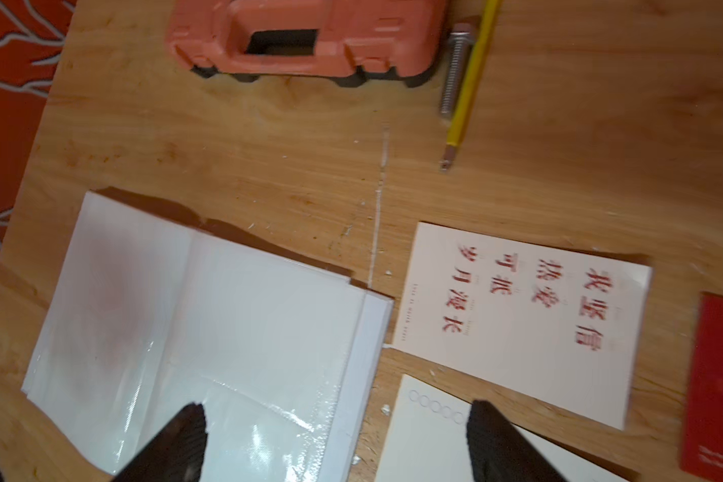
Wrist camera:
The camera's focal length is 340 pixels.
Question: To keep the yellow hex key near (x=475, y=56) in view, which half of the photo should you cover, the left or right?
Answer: left

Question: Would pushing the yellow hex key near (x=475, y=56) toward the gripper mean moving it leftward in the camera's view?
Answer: yes

